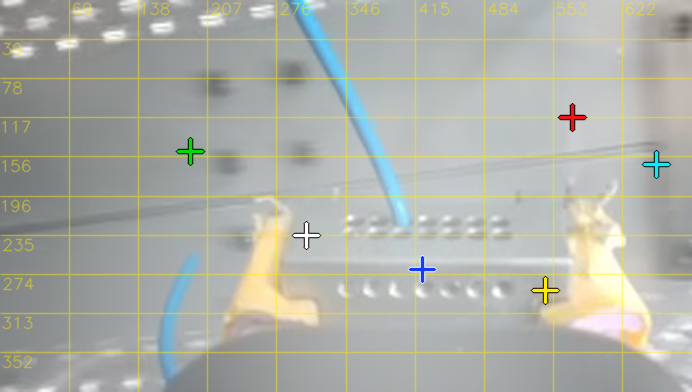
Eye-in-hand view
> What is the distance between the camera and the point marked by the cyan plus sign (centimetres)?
Maybe 27.3 centimetres.
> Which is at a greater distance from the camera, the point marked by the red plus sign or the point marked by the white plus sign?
It would be the point marked by the red plus sign.
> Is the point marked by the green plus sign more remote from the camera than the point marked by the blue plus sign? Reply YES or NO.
YES.
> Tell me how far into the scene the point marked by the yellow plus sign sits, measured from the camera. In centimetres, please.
12.5 centimetres.
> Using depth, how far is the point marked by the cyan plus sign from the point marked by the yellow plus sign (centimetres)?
Around 17.0 centimetres, point to point.
